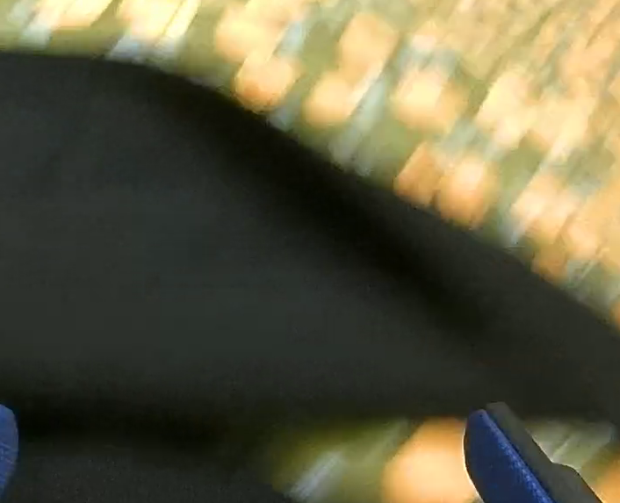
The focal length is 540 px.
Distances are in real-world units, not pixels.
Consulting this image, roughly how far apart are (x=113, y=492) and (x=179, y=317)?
0.211ft

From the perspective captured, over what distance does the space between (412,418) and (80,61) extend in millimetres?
244

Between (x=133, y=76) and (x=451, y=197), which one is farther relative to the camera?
(x=451, y=197)

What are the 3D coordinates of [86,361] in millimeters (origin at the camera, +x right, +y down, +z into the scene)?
(-67, 34, 152)

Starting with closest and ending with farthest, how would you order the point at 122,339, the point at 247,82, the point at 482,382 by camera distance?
the point at 122,339, the point at 482,382, the point at 247,82

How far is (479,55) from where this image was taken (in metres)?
0.485

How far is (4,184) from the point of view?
0.647 ft

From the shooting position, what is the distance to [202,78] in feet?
0.950

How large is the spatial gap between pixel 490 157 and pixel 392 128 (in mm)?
79

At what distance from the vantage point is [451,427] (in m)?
0.212

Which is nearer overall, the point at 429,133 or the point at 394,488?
the point at 394,488

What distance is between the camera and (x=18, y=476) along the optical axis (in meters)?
0.132

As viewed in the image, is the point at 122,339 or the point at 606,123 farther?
the point at 606,123

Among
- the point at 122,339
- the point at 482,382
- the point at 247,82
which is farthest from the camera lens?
the point at 247,82

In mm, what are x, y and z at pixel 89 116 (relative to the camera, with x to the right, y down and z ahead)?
(-107, -67, 243)

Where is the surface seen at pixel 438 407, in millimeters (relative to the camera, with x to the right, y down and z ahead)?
(54, 63, 212)

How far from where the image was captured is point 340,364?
0.199 metres

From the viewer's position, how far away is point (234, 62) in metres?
0.312

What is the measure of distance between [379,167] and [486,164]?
0.092 metres

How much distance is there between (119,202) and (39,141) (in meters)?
0.055

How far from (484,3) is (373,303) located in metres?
0.562

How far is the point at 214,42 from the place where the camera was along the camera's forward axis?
314 mm

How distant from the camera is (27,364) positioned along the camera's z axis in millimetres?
142
